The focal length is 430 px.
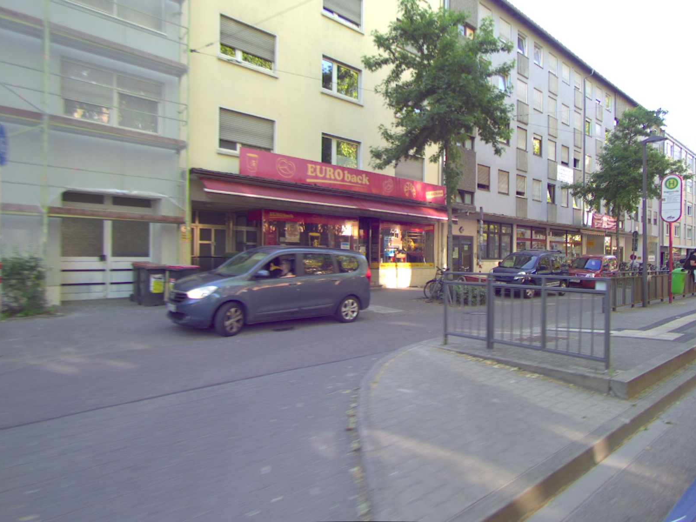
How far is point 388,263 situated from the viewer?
59.9ft

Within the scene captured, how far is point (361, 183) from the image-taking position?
16152mm

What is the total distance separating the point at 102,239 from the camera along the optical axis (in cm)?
1220

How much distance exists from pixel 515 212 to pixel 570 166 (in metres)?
8.20

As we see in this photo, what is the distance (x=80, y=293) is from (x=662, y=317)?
13975 mm

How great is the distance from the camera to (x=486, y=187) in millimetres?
22783

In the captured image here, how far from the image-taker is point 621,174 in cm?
2321

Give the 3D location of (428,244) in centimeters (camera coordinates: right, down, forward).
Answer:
(384, -75, 2045)

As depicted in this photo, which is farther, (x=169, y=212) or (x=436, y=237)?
(x=436, y=237)

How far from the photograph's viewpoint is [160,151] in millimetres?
12227

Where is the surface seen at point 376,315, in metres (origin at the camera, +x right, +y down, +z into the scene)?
(0.73, 1.30, 10.68)

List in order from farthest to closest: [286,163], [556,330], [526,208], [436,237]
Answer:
1. [526,208]
2. [436,237]
3. [286,163]
4. [556,330]

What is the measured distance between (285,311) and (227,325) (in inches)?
46.7

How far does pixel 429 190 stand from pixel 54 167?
1333 centimetres

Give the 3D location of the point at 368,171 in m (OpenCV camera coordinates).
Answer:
(0.80, -3.27, 16.39)

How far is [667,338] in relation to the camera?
622cm

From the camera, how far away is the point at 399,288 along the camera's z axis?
1729 centimetres

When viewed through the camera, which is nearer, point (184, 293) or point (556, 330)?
point (556, 330)

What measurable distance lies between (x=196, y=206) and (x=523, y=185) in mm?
18865

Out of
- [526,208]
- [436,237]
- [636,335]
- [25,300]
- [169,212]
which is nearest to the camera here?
[636,335]

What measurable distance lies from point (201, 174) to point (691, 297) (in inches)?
613

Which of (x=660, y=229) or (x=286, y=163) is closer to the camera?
(x=286, y=163)

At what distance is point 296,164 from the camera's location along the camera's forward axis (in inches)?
565
